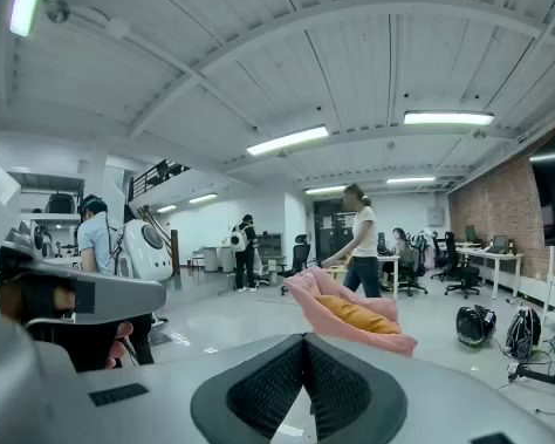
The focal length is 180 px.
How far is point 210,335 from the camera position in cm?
178.5

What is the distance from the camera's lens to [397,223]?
4.49 metres

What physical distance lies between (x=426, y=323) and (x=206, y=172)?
4.51 m

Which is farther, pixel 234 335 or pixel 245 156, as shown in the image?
pixel 245 156

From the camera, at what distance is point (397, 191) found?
176.85 inches

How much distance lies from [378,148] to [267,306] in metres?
3.60

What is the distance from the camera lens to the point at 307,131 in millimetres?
2129

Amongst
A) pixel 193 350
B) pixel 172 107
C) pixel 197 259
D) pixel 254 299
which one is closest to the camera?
pixel 193 350

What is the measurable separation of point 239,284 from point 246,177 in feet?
8.71

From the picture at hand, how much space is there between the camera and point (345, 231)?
15.798 ft

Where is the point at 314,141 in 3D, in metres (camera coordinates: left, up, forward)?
(-0.603, 1.410, 2.944)

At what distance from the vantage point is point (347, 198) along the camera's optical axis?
1.59m

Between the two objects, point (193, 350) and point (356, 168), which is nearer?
point (193, 350)

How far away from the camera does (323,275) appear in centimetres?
124.2

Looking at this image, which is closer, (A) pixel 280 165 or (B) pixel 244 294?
(B) pixel 244 294

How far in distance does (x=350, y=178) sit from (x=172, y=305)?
487.9 cm

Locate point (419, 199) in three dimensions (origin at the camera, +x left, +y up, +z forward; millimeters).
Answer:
(-4109, 786, 4248)

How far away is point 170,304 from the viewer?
8.977ft

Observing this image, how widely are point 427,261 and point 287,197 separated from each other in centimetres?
350.8

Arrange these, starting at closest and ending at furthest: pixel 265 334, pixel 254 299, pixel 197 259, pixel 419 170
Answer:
pixel 265 334
pixel 254 299
pixel 419 170
pixel 197 259

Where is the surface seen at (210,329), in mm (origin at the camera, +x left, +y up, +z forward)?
(880, -1305, 1933)

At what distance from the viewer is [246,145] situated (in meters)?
3.23

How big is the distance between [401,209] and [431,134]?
292.6cm
